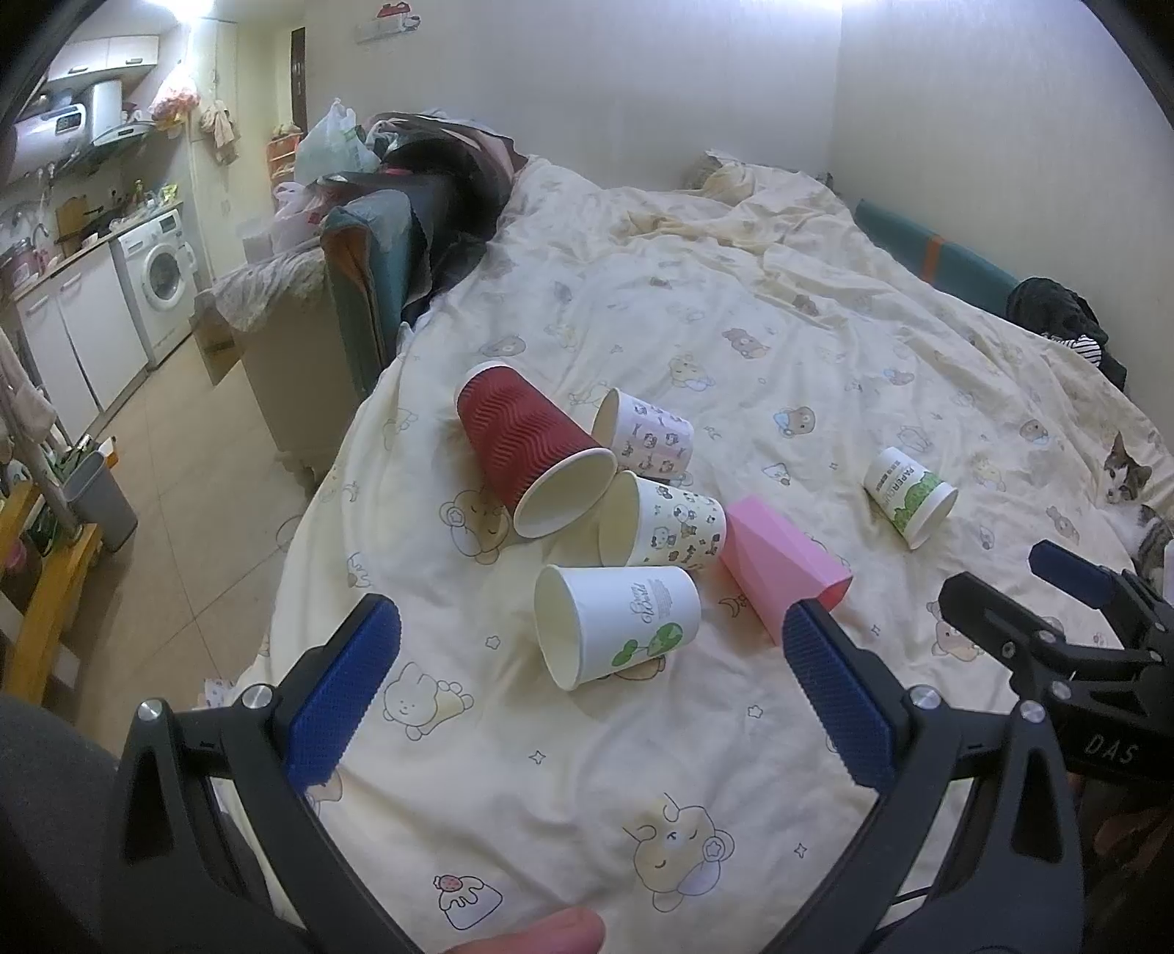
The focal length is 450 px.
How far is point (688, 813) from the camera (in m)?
0.174
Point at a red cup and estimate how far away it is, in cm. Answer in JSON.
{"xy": [544, 465], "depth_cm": 28.7}
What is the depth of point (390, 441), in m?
0.338
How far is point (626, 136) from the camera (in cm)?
131.1
